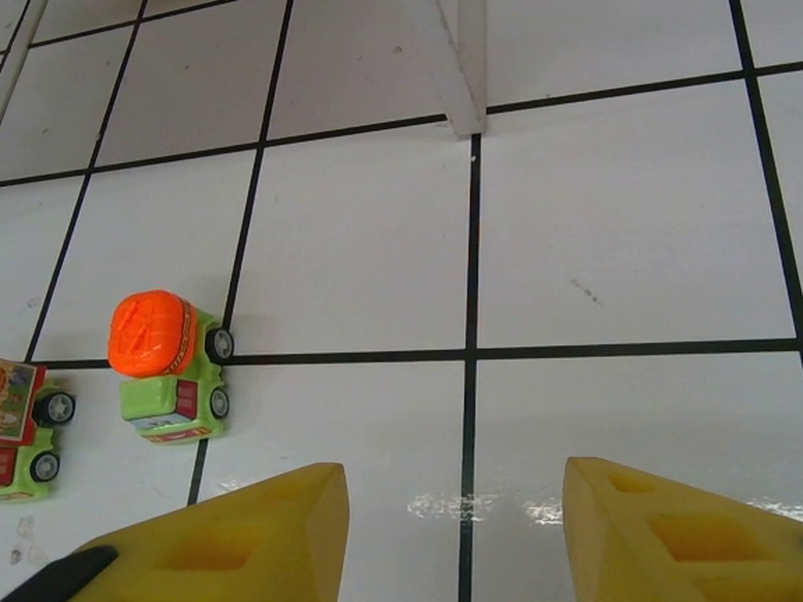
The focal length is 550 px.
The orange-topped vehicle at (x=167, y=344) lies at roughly 0.182 m from the camera.
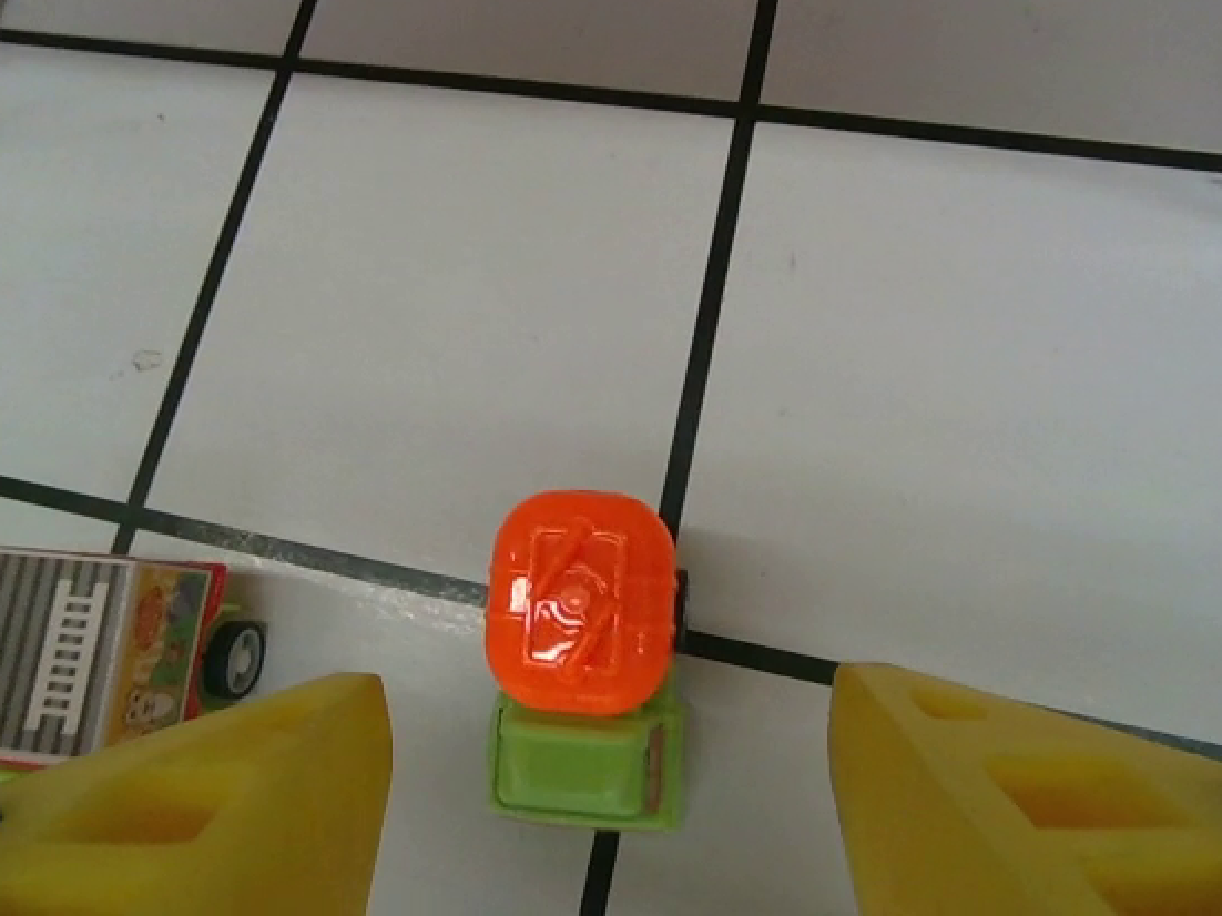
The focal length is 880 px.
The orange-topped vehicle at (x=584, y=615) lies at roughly 0.113 m from the camera.
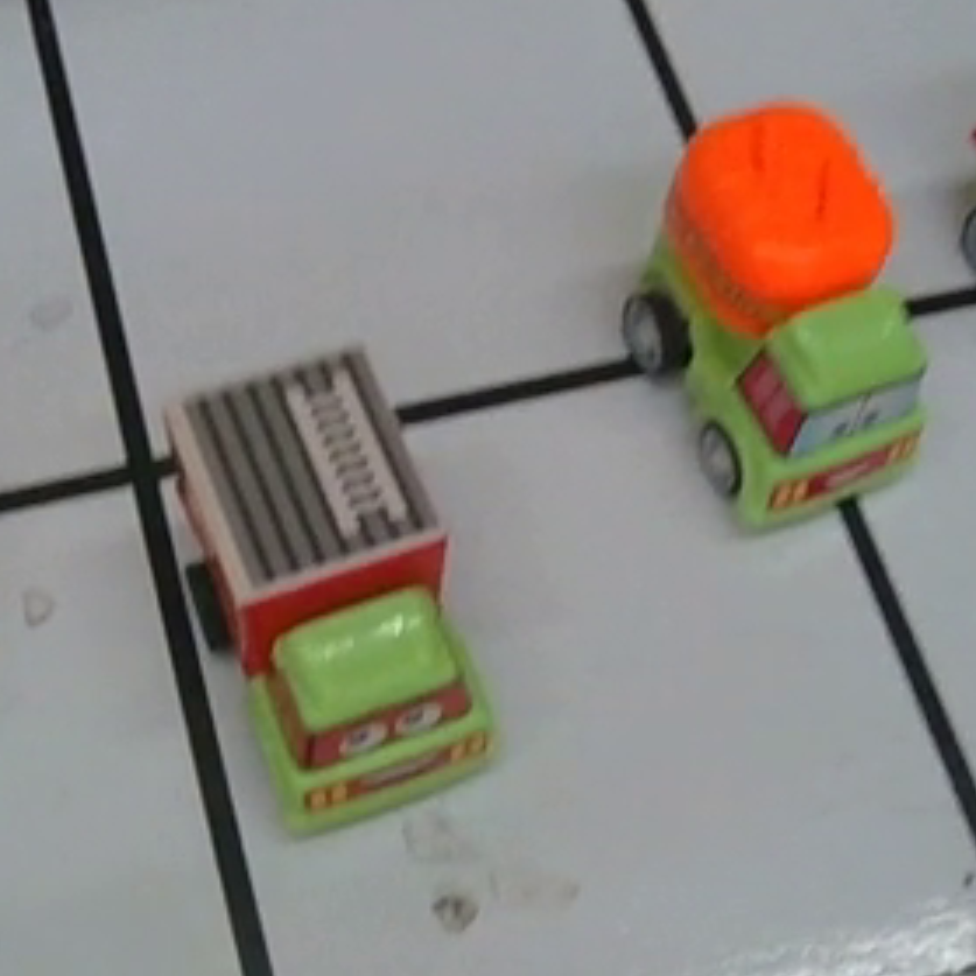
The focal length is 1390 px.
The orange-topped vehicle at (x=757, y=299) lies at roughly 0.184 m from the camera.
